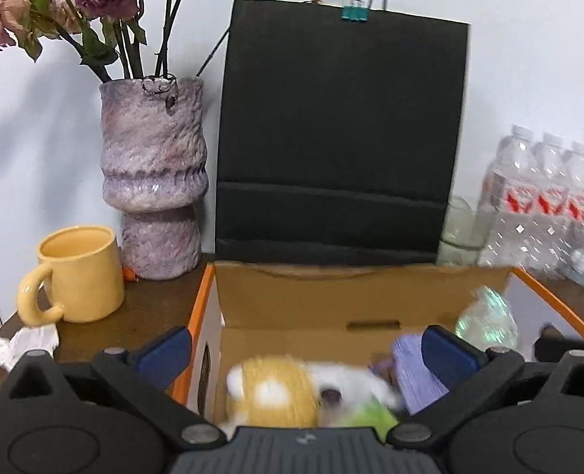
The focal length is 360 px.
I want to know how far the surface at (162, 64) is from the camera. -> About 326 mm
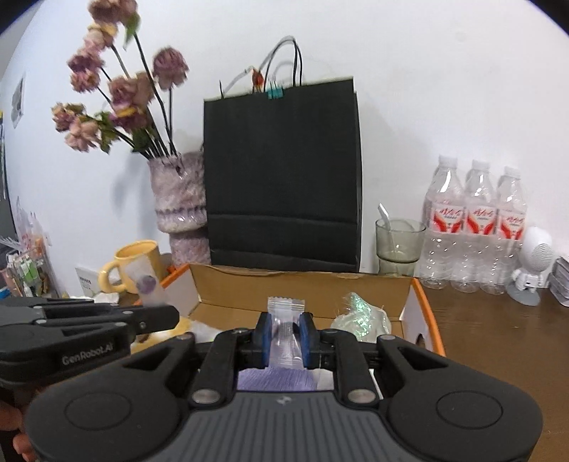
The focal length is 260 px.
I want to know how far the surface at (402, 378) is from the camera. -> About 62 mm
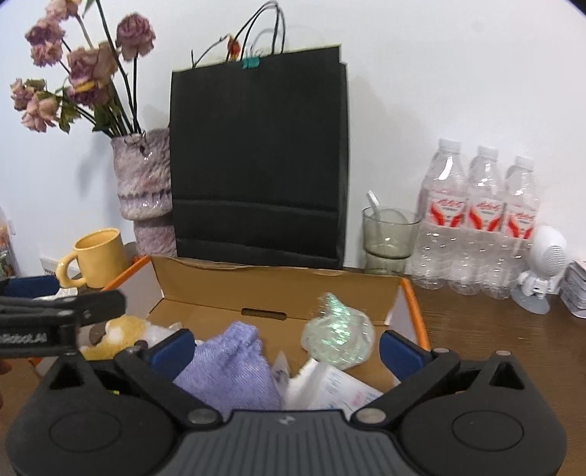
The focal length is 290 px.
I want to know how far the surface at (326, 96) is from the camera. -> About 295 mm
